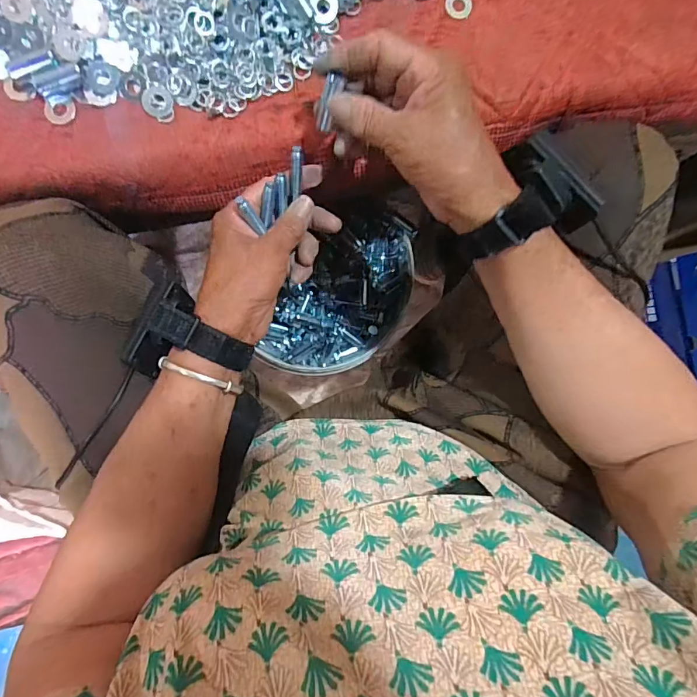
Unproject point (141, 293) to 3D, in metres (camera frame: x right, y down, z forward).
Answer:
(-0.161, -0.042, 0.343)

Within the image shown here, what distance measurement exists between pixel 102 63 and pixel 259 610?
37.8cm

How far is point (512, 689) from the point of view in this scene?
0.627ft

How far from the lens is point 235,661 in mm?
201

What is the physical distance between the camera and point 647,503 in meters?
0.299

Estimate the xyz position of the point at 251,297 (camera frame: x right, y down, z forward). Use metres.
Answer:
(-0.068, -0.035, 0.312)

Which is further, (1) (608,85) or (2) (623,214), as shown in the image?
(1) (608,85)

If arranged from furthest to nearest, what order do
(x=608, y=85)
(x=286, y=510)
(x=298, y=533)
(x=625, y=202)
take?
(x=608, y=85) → (x=625, y=202) → (x=286, y=510) → (x=298, y=533)

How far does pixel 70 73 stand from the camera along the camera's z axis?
32.0 centimetres

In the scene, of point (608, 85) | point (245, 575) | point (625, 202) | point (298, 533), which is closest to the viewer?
point (245, 575)

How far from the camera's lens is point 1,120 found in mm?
318

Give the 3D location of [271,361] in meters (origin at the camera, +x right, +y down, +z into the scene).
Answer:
(-0.100, 0.017, 0.578)

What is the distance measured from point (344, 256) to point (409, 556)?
38.8cm

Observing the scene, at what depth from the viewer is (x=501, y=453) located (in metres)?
0.394

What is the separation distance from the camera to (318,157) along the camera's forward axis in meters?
0.359

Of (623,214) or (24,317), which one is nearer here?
(24,317)

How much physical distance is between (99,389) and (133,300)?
0.232 feet

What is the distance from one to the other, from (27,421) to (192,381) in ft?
0.421

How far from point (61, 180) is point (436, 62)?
273 mm

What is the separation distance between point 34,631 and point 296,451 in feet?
0.663

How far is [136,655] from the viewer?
0.724 ft

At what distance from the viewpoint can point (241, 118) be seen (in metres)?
0.343

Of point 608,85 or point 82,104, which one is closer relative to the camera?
point 82,104
